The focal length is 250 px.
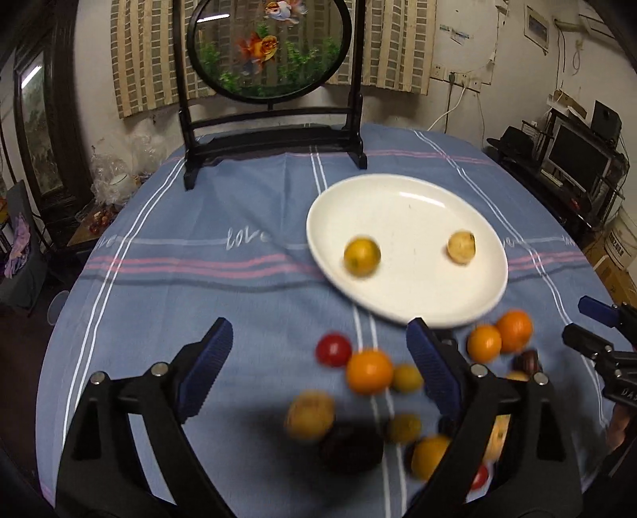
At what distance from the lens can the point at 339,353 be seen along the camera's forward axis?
0.591 feet

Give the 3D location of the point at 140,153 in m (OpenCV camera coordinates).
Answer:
(-0.933, -0.520, 0.959)

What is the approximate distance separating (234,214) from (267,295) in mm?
145

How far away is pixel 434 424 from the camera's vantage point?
149mm

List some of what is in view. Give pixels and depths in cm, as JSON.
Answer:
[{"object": "red tomato-like fruit", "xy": [333, 350], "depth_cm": 18.1}, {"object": "round goldfish panel", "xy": [271, 48], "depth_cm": 32.1}, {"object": "yellow-green round fruit", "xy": [361, 256], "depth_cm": 23.5}, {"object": "blue woven cloth", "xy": [199, 279], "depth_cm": 24.8}]

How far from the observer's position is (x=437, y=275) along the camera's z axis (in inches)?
10.18

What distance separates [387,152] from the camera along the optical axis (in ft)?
1.636

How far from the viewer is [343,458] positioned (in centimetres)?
12.0

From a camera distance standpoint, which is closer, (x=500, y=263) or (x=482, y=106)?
(x=500, y=263)

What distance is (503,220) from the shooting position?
33.7 centimetres

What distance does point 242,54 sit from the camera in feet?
1.043

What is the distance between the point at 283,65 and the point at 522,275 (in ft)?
1.724

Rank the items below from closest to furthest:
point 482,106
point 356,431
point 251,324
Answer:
point 356,431
point 251,324
point 482,106

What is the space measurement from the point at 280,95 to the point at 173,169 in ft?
0.890

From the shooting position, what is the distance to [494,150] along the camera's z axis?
3.548 feet

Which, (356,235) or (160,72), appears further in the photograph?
(160,72)

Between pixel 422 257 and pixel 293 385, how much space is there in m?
0.206

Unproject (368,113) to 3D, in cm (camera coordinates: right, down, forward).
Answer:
(23.5, -65.7, 100.8)
